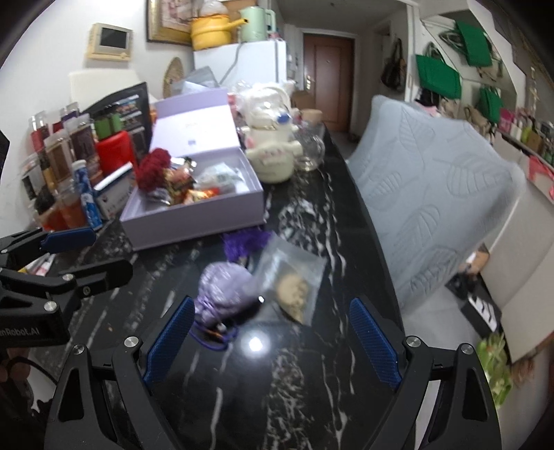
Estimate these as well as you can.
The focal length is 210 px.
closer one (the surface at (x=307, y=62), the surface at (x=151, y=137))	the surface at (x=151, y=137)
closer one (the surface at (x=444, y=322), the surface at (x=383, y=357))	the surface at (x=383, y=357)
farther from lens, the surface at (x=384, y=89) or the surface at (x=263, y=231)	the surface at (x=384, y=89)
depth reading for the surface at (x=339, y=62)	2670 mm
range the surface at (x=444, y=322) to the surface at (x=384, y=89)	2522 mm
